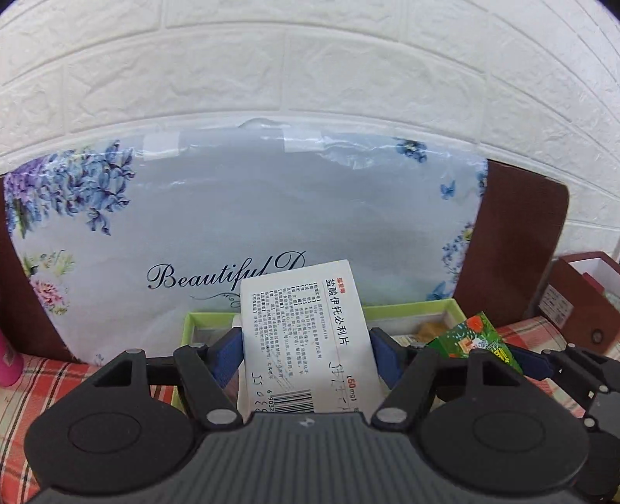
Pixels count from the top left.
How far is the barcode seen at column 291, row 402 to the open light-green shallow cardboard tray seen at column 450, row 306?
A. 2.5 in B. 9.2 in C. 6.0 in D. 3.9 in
B

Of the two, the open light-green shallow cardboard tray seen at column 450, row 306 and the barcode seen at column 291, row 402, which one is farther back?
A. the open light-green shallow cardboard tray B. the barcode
A

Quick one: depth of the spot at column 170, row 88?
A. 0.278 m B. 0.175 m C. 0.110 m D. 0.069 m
B

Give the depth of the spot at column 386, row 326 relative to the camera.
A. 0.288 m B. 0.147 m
A

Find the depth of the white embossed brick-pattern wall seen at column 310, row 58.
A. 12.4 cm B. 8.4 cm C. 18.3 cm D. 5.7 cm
C

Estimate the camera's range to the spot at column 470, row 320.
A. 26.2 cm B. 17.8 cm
B

